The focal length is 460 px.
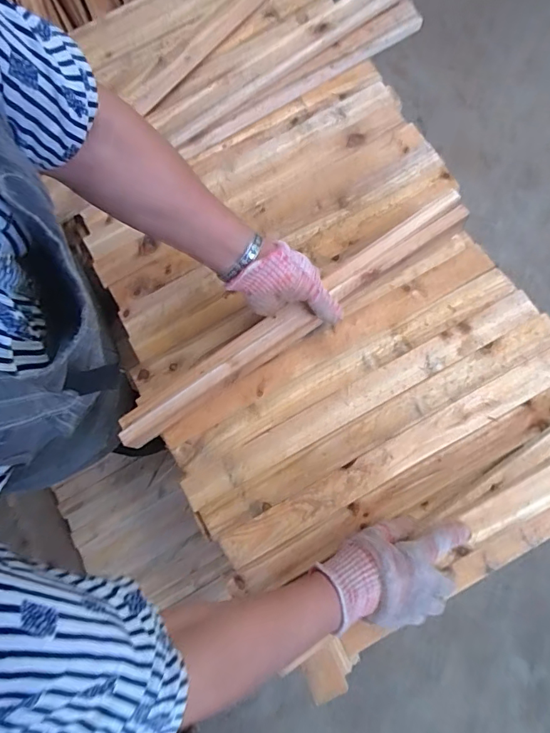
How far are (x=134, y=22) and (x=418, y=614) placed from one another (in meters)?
0.94

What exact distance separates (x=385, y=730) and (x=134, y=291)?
84.00 inches

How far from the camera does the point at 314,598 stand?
1.396 ft

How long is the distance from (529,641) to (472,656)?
24.6 centimetres

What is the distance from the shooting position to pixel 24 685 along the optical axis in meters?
0.23

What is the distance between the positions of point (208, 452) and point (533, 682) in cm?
209.6

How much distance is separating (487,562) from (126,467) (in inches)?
37.53

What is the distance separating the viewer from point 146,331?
24.98 inches

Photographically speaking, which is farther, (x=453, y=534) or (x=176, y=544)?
(x=176, y=544)

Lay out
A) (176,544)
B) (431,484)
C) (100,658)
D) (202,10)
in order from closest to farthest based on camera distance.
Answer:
1. (100,658)
2. (431,484)
3. (202,10)
4. (176,544)

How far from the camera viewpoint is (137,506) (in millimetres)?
1280

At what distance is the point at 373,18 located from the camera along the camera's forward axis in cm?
70.3

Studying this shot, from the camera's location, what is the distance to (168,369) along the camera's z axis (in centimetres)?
62.4

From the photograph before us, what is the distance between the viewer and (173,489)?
131.5cm

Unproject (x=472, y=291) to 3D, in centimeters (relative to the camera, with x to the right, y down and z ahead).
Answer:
(26.4, -10.1, 61.9)

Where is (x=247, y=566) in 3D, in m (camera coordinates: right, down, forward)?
(-0.032, 0.238, 0.552)

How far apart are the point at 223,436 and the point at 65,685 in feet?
1.17

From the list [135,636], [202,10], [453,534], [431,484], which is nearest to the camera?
[135,636]

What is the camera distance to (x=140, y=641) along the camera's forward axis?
0.987 feet

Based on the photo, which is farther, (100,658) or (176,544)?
(176,544)

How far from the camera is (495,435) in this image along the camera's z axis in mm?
572

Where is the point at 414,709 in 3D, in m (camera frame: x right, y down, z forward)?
(0.582, 1.432, 1.935)

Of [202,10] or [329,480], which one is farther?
[202,10]
